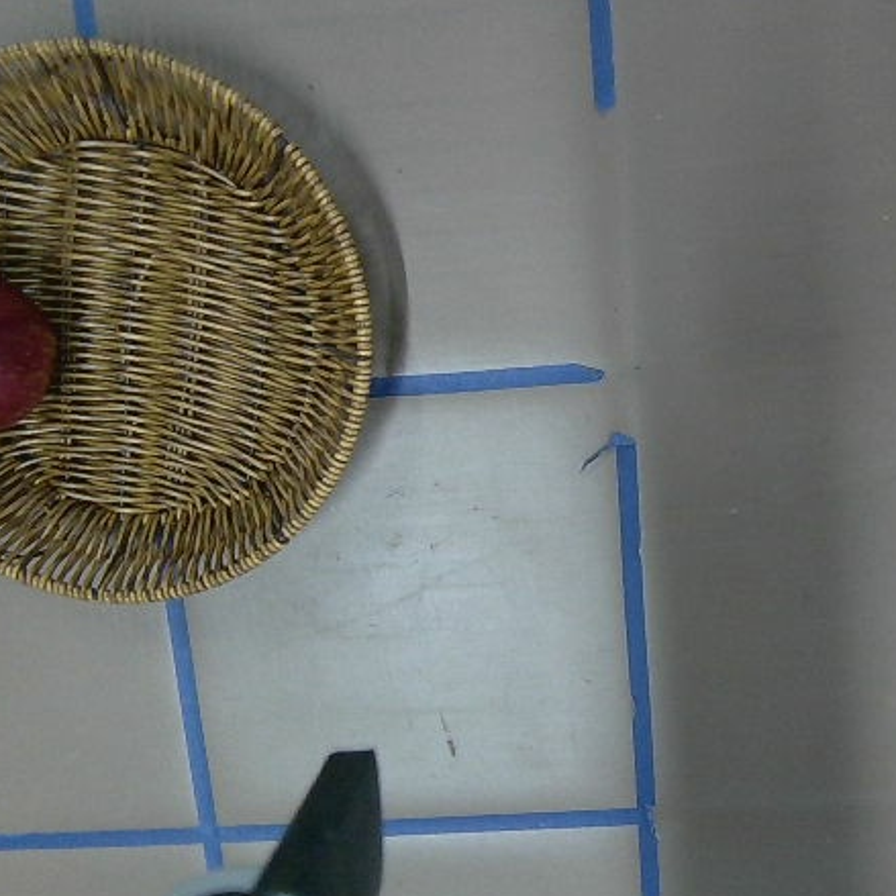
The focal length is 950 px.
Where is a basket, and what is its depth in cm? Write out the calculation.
Location: (186, 254)
Opposite edges: (141, 50), (141, 601)
Span in pixels = 601 − 50 = 551 px
True span ≈ 25.3 cm
Depth = focal length × true span ÷ span in pixels = 950 × 25.3 ÷ 551 = 43.6 cm
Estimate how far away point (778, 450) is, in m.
0.475
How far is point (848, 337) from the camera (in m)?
0.460
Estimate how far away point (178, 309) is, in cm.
46.1
